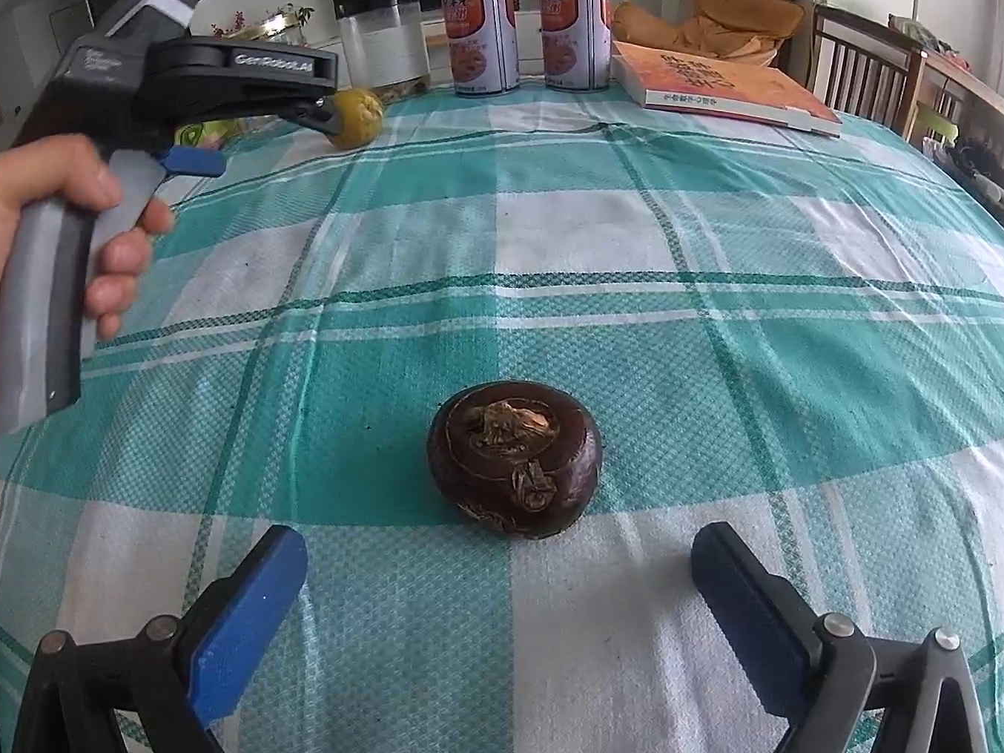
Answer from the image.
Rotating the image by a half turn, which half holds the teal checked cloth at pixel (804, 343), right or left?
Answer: Left
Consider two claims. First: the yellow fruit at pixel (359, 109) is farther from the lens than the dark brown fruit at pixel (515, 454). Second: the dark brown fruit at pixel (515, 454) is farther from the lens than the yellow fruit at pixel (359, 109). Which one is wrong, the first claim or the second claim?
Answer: The second claim
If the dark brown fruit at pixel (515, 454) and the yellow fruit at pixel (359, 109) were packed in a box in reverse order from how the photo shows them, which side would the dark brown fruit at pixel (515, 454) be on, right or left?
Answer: Left
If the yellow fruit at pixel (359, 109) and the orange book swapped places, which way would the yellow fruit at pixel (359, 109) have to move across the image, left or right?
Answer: Right
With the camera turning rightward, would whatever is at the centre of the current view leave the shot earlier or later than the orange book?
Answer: Earlier
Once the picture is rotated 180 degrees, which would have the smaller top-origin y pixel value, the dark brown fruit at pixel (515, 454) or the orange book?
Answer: The dark brown fruit
